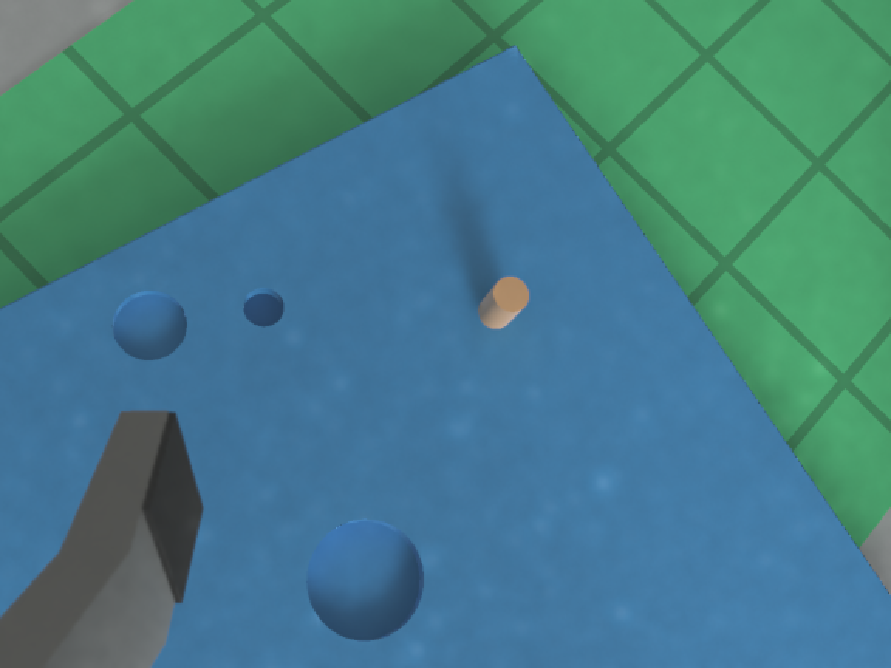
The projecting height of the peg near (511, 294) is 1.5 cm.
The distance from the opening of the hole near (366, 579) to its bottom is 0.6 cm.
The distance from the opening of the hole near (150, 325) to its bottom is 0.3 cm.
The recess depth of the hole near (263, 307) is 0.5 cm.
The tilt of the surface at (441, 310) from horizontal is 0°.
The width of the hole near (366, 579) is 2.6 cm.
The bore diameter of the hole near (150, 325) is 1.6 cm.
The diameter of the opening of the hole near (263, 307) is 0.9 cm.
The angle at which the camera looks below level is 72°.
